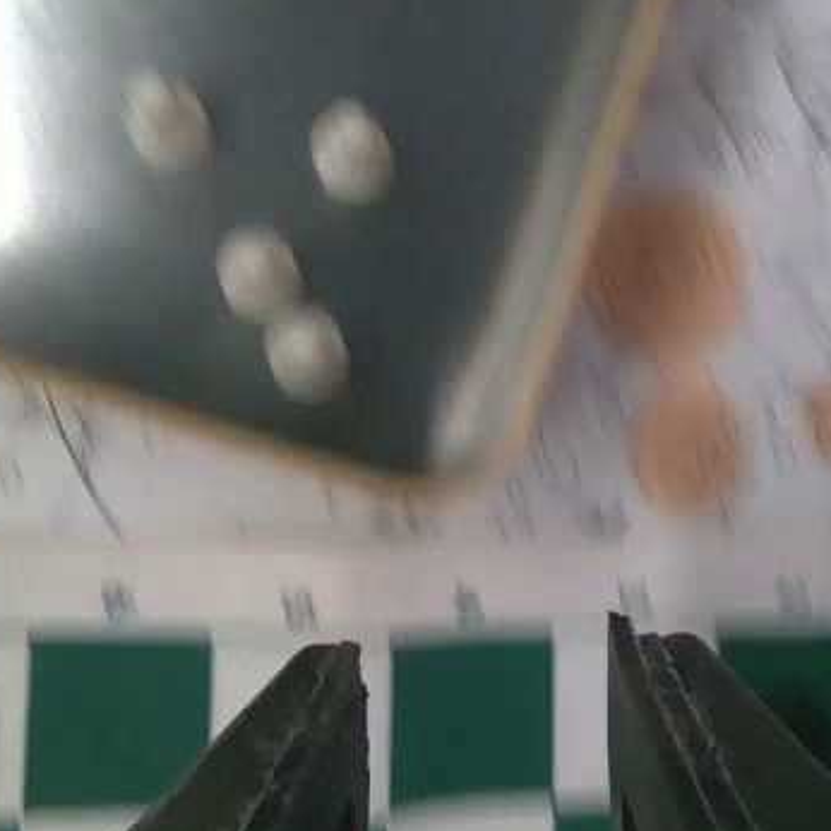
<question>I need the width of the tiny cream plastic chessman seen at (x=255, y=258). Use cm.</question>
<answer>1.6 cm.</answer>
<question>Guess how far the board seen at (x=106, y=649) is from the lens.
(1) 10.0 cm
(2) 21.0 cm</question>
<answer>(2)</answer>
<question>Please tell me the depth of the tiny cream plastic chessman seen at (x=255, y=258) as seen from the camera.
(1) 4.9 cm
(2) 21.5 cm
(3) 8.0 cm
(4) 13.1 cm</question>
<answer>(2)</answer>
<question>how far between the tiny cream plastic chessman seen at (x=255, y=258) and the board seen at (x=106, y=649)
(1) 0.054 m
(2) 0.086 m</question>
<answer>(2)</answer>
